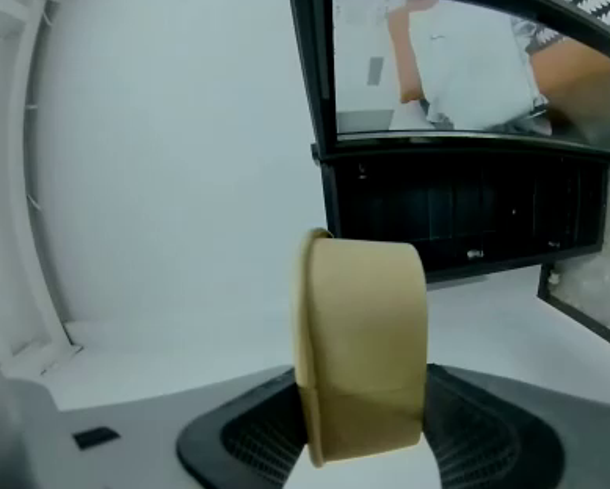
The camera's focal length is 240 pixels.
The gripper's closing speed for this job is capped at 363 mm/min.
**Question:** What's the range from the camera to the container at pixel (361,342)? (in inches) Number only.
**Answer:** 3.2

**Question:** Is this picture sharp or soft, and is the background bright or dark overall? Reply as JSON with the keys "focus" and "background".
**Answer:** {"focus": "soft", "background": "mostly bright"}

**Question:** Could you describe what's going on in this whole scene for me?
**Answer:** A gripper with dark, ribbed fingers is holding a pale yellow, rounded object with a rim in front of a white background. To the upper right is a black, open-fronted compartment with a dark-framed panel above it. That panel shows what looks like a person in a white top.

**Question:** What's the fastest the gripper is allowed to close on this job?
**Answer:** 363 mm/min

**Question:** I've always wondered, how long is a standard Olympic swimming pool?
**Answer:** A standard Olympic swimming pool is 50 metres long.

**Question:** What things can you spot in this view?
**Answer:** Pale yellow rimmed object, dark gripper fingers, black open compartment, dark-framed panel, white background

